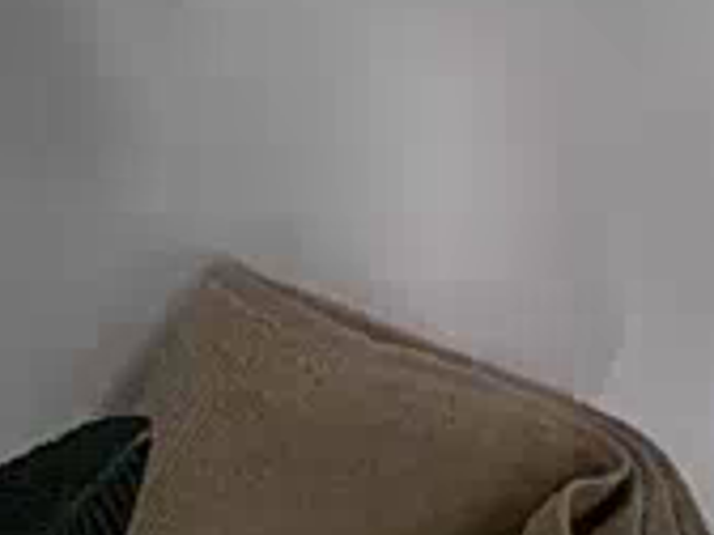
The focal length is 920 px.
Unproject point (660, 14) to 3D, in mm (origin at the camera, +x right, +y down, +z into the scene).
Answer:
(124, -103, 354)

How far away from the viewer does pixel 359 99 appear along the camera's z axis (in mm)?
286

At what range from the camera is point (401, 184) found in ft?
1.014

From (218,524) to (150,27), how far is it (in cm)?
14.4

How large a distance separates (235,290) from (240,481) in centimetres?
5.8

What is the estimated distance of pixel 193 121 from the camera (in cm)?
25.8

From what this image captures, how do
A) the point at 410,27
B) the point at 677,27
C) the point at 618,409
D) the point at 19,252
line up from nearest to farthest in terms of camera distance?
the point at 19,252 → the point at 410,27 → the point at 677,27 → the point at 618,409

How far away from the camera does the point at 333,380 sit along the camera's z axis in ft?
0.947

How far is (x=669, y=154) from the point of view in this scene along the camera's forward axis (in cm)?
39.3

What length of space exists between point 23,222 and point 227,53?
6.6 centimetres

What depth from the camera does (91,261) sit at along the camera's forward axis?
0.256m

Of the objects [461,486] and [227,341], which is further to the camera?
[461,486]

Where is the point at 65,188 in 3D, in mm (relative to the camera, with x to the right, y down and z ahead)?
(-71, -20, 245)

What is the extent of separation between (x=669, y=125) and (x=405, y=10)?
16.0 cm

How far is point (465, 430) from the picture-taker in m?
0.313

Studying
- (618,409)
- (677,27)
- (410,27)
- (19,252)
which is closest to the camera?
(19,252)

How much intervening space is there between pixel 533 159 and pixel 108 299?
16.1 centimetres

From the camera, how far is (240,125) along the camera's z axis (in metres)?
0.266

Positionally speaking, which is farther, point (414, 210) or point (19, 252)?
point (414, 210)

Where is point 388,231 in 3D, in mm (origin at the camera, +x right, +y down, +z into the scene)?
(12, -13, 313)

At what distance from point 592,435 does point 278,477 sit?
105 millimetres

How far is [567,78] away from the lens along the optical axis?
336 millimetres

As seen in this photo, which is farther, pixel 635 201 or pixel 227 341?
pixel 635 201
